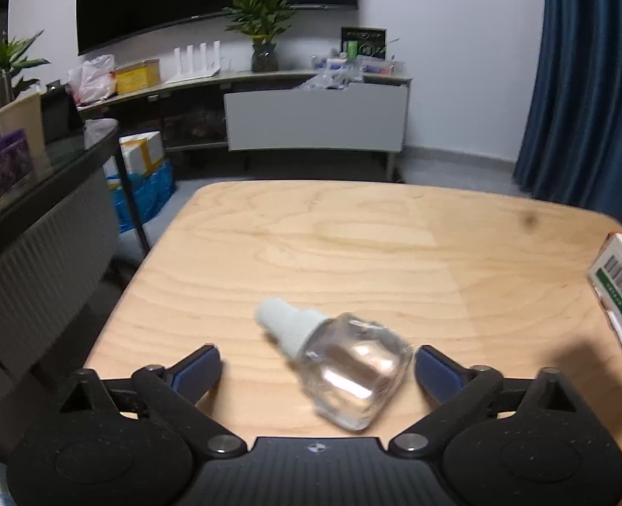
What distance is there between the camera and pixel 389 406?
13.9cm

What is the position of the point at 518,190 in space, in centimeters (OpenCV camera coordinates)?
(107.1, -35.0, 137.9)

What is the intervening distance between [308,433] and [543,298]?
19.9 centimetres

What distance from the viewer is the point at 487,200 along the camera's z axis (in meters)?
0.32

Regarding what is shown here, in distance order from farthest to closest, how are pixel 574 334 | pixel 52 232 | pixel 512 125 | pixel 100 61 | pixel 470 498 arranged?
pixel 512 125
pixel 100 61
pixel 52 232
pixel 574 334
pixel 470 498

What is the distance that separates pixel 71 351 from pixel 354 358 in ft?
2.46

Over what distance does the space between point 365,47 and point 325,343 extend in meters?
1.41

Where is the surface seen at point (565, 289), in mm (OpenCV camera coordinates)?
(214, 26, 204)

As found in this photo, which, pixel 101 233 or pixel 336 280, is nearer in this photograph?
pixel 336 280

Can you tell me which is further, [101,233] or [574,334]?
[101,233]

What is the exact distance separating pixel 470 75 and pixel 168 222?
1528 millimetres

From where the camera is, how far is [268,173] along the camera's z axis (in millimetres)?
1357

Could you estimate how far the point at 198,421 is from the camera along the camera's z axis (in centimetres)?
6.6

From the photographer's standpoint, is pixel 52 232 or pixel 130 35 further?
pixel 130 35

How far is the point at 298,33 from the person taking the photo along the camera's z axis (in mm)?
1217

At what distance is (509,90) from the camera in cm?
126.2

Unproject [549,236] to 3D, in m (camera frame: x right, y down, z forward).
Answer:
(0.253, -0.023, 0.270)

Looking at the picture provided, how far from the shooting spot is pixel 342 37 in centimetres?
115.7

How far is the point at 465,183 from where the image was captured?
4.505ft

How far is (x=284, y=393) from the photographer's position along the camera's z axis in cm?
14.6

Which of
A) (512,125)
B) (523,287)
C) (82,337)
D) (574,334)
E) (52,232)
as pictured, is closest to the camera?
(574,334)

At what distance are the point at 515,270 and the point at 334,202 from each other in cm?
18.0

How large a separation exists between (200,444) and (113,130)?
1.799 ft
